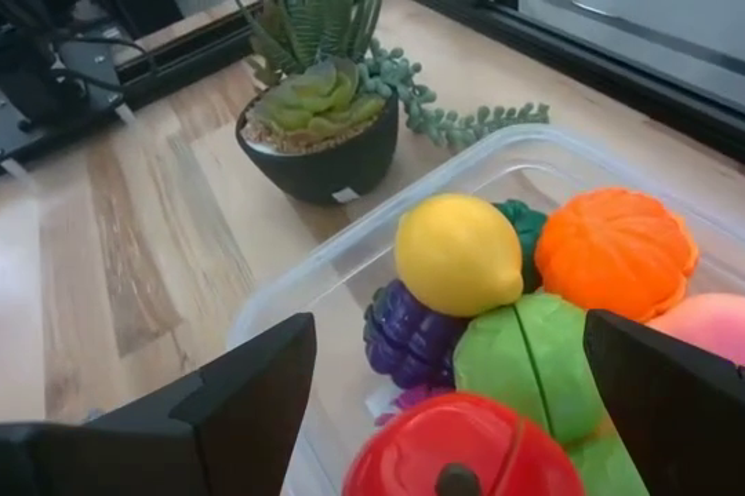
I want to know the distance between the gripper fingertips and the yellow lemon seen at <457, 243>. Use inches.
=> ~1.9 in
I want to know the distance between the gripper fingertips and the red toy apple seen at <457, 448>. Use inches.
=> ~1.1 in
